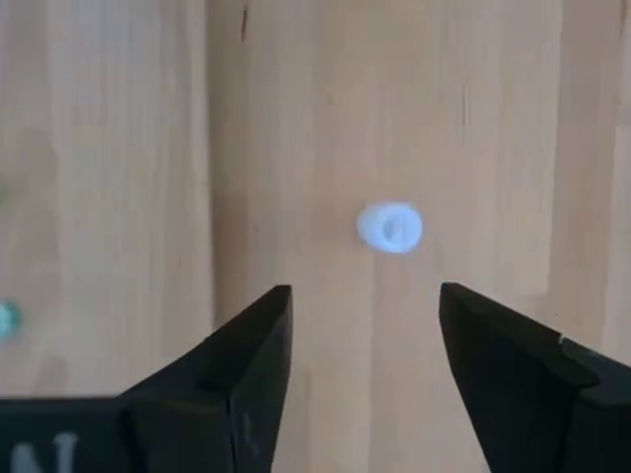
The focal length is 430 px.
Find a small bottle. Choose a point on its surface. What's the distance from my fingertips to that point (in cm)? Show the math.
Where the fingertips would meet: pixel (364, 309), depth ≈ 10.9 cm
Small bottle: pixel (391, 225), depth ≈ 26.3 cm
Forward = object depth - fingertip depth = 26.3 - 10.9 = 15.4 cm
Right of the fingertips ≈ 3.1 cm
Down from the fingertips ≈ -2.5 cm
Distance = √(forward² + right² + down²) = √(15.4² + 3.1² + (-2.5)²) = 15.9 cm
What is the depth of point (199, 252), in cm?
27.1
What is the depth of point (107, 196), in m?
0.264
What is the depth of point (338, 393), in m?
0.329
